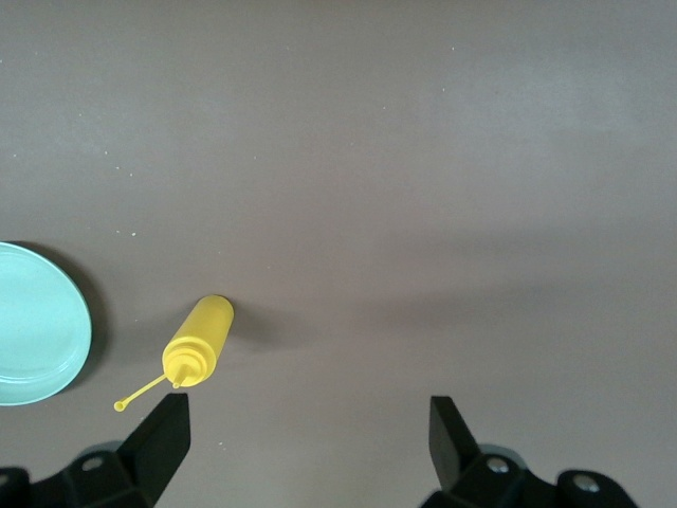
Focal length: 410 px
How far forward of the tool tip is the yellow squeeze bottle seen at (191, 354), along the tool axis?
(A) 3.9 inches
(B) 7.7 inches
B
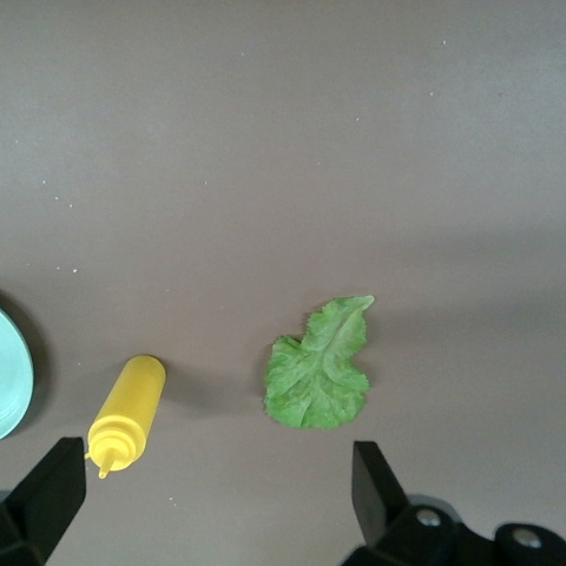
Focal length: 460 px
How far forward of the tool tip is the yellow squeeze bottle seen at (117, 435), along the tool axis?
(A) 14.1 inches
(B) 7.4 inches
B
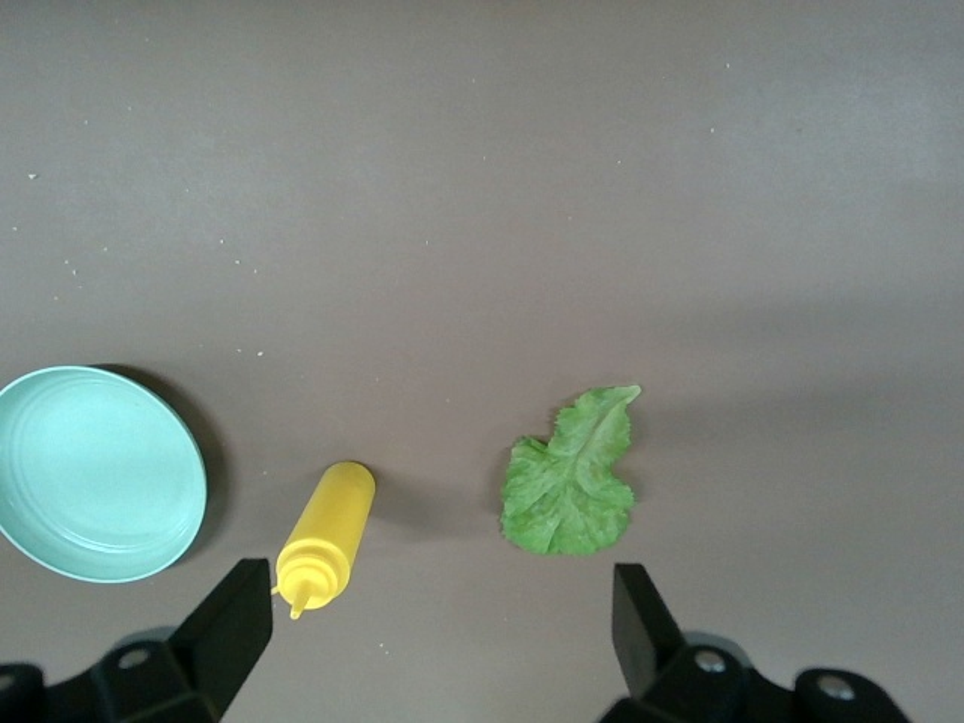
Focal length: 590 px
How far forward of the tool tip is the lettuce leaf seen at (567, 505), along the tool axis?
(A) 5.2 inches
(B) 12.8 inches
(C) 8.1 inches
B
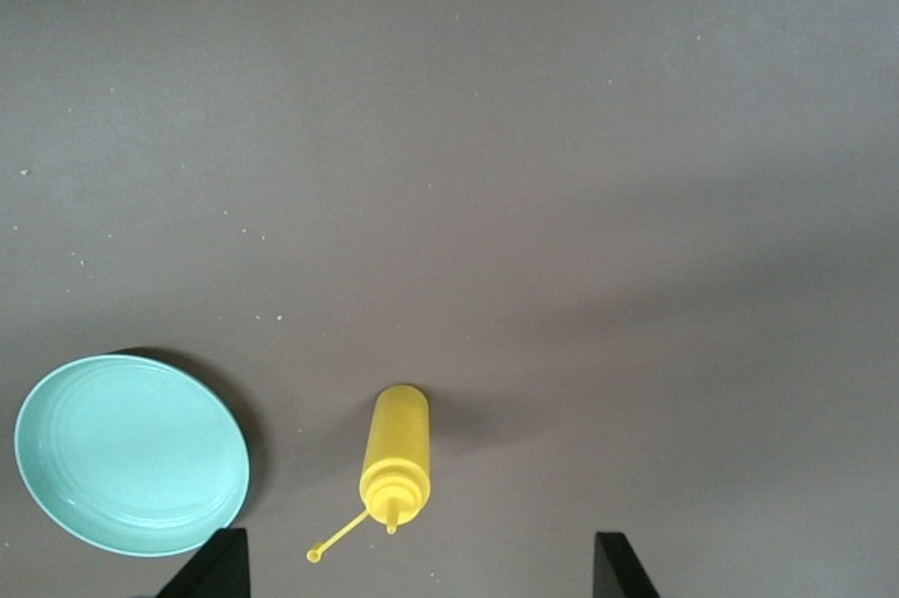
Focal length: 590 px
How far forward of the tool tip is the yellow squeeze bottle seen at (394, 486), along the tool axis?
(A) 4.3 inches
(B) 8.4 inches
B
